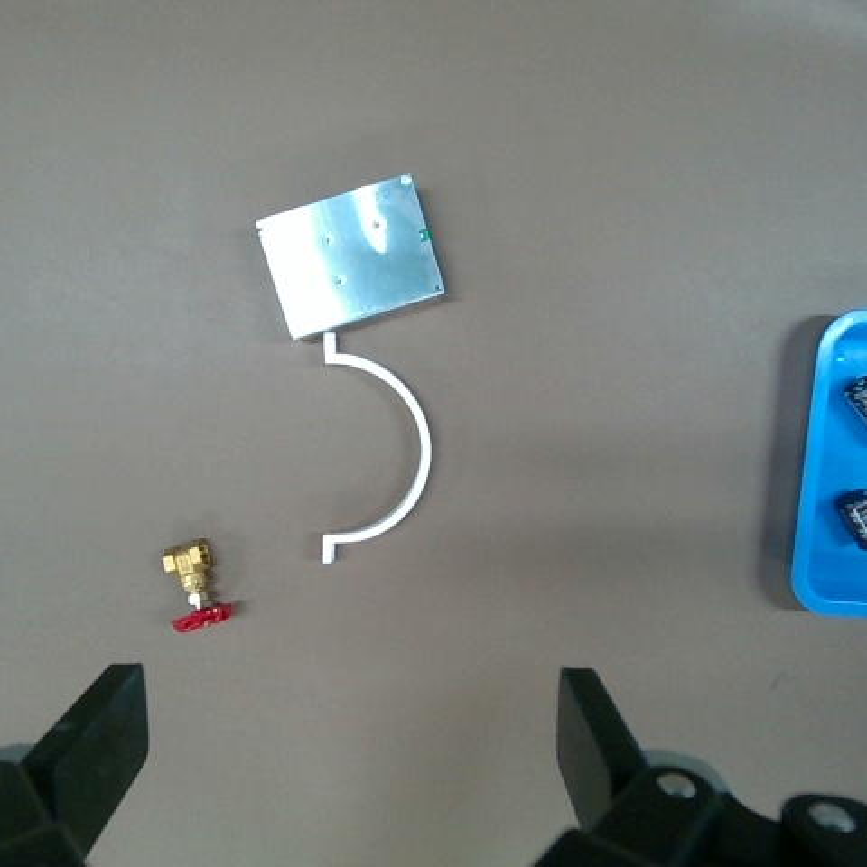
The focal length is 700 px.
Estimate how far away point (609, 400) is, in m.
0.614
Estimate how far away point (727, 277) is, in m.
0.602
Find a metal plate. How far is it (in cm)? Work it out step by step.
Position in the image: (351, 253)
Edges: (275, 281), (428, 232)
Size in the image = sqrt((428 - 275)^2 + (281 - 232)^2) = 161 px
Actual size: about 12.9 cm
Distance from the camera = focal length * actual size / size in the image = 700 * 12.9 / 161 = 56.1 cm
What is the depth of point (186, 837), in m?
0.661
